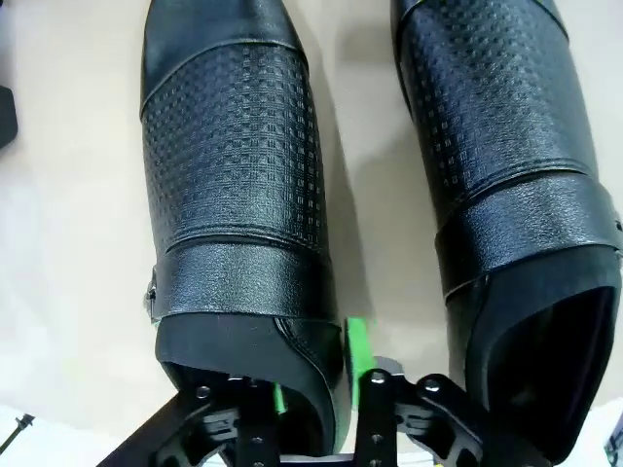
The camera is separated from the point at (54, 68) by 169 millimetres.
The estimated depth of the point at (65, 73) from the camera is 170 millimetres.
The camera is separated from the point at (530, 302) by 84 millimetres.
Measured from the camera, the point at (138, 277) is 220 millimetres away.
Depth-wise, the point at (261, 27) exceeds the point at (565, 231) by 41 millimetres.
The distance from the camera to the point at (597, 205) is 82 millimetres.
